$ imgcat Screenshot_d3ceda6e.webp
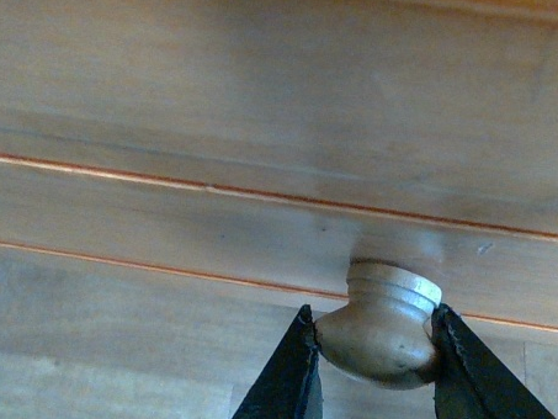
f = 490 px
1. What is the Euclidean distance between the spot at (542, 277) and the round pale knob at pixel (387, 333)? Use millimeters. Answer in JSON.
{"answer_mm": 28}
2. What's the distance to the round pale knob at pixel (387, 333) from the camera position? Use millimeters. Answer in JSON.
{"answer_mm": 82}
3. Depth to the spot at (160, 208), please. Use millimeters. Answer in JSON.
{"answer_mm": 83}
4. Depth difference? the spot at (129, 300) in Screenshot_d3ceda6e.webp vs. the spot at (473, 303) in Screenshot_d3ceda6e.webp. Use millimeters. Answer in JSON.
{"answer_mm": 340}
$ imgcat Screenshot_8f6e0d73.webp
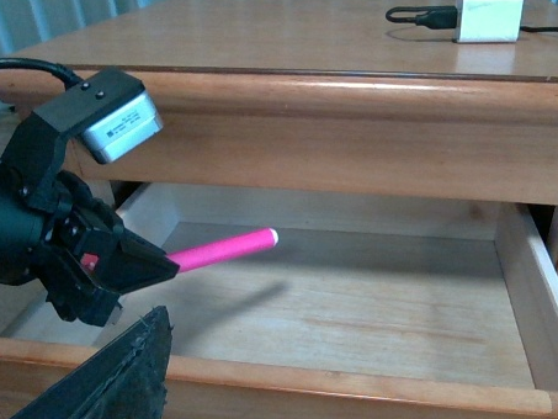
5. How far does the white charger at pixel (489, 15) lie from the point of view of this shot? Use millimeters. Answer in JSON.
{"answer_mm": 349}
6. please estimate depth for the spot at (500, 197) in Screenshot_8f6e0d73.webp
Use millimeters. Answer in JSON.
{"answer_mm": 334}
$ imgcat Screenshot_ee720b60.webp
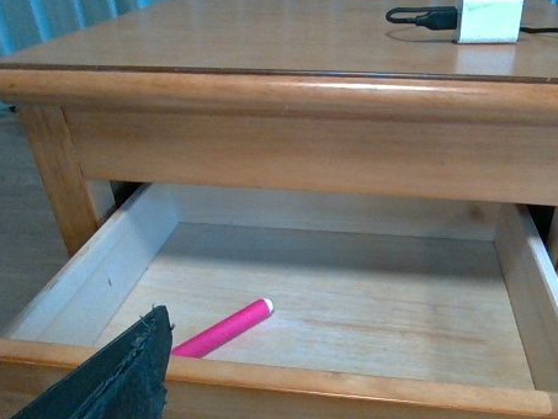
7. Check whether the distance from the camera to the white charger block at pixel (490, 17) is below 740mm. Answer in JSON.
{"answer": true}
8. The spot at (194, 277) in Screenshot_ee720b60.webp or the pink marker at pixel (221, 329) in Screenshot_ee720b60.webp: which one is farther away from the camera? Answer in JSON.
{"answer": "spot at (194, 277) in Screenshot_ee720b60.webp"}
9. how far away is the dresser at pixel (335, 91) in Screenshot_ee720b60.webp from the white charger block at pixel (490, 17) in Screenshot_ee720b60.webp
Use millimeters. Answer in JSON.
{"answer_mm": 145}
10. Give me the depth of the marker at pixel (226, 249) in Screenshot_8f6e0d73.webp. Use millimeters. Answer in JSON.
{"answer_mm": 333}
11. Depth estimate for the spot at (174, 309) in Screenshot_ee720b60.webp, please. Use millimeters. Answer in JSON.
{"answer_mm": 427}
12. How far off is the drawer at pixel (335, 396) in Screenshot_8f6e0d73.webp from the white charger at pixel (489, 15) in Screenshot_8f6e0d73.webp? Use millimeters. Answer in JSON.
{"answer_mm": 293}
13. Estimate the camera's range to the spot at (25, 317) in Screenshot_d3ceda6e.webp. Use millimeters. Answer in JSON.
{"answer_mm": 443}
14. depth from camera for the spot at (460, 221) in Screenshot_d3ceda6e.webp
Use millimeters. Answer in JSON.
{"answer_mm": 66}
